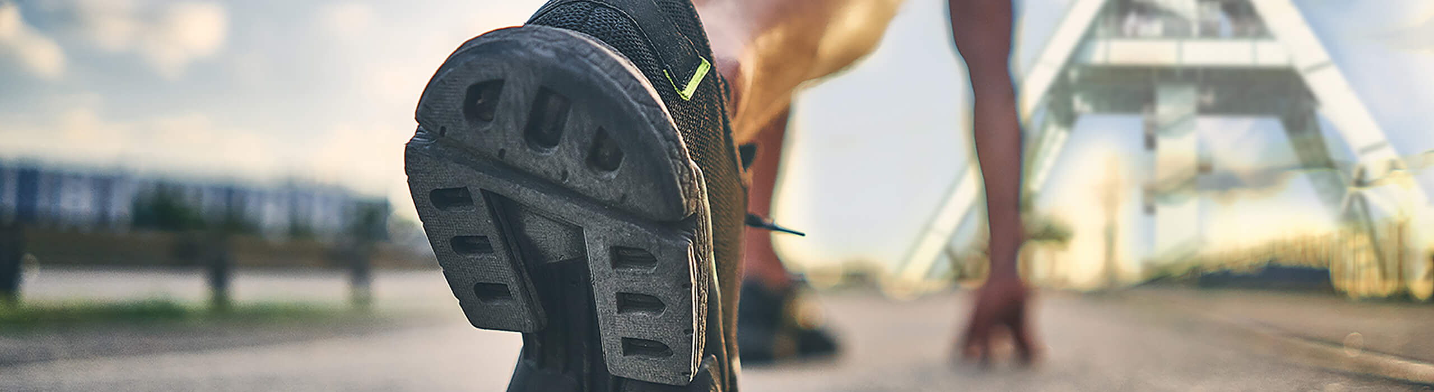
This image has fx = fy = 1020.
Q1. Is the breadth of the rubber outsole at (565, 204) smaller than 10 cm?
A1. Yes

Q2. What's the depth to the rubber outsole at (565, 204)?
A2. 32 cm

